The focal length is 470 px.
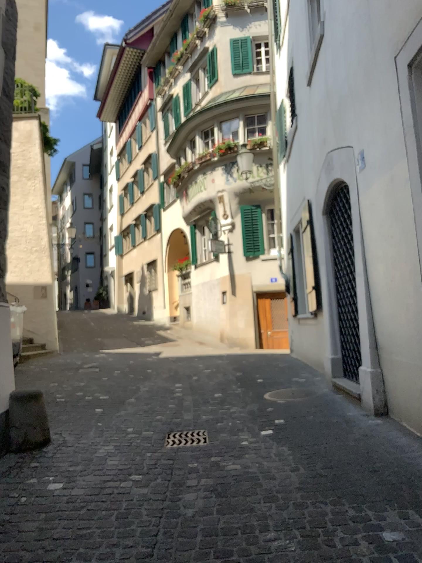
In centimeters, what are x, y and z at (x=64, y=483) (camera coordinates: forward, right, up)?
(317, -99, -136)

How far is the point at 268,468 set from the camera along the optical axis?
10.8 ft

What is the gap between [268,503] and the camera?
8.98 ft

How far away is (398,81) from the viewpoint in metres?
3.45

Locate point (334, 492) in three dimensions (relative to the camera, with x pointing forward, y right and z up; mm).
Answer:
(2805, 723, -1257)

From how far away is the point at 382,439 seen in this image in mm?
3684

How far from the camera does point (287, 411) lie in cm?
482

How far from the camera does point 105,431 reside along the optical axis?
4.39 m

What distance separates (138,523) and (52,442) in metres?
1.76

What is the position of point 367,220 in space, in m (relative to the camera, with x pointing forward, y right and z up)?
(4.33, 1.42, 0.55)

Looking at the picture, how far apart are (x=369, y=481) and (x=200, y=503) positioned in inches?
41.4

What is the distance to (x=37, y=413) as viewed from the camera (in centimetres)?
407

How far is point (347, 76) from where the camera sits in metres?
4.71

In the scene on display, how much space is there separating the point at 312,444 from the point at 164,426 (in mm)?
1459

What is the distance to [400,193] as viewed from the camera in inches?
140
